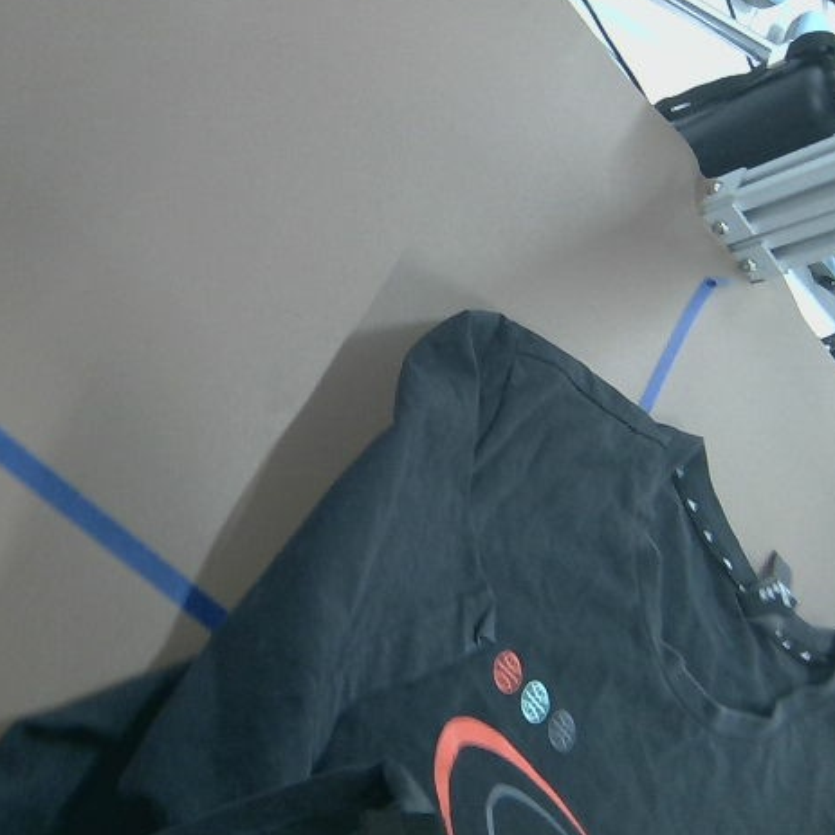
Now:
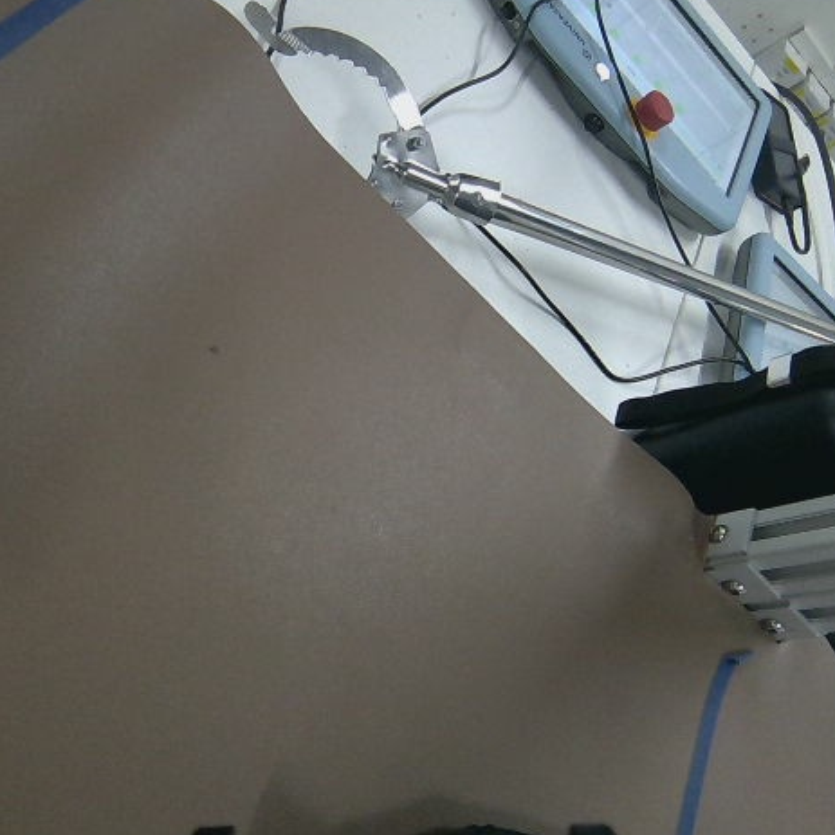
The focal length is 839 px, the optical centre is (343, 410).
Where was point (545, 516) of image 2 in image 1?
[581, 144]
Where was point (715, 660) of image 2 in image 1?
[698, 280]
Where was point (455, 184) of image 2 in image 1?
out of view
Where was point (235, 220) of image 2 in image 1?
out of view
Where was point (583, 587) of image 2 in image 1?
[603, 199]
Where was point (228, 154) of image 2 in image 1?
out of view
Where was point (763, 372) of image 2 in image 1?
[768, 60]
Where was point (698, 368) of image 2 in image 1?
hidden
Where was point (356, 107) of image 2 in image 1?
out of view
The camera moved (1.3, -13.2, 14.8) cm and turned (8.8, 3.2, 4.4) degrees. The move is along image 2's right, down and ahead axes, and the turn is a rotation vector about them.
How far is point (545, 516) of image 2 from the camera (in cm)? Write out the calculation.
Same point in image 1: (581, 144)
Lens distortion: small
With the camera's turn undone = (581, 144) rotated by (-8.8, -3.2, -4.4) degrees = (508, 268)
Disparity in y = 268 − 516 = -248 px
Pixels from centre = 268 − 410 = -142 px
Depth = (focal length × move down − pixels from centre × move ahead) / disparity = (839 × (-13.2) − (-142) × 14.8) / (-248) = (-11074.8 − (-2101.6)) / (-248) = -8973.2 / (-248) = 36.2 cm
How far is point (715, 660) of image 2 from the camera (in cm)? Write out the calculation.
Same point in image 1: (698, 280)
Lens distortion: small
With the camera's turn undone = (698, 280) rotated by (-8.8, -3.2, -4.4) degrees = (634, 387)
Disparity in y = 387 − 660 = -273 px
Pixels from centre = 387 − 410 = -23 px
Depth = (focal length × move down − pixels from centre × move ahead) / disparity = (839 × (-13.2) − (-23) × 14.8) / (-273) = (-11074.8 − (-340.4)) / (-273) = -10734.4 / (-273) = 39.3 cm
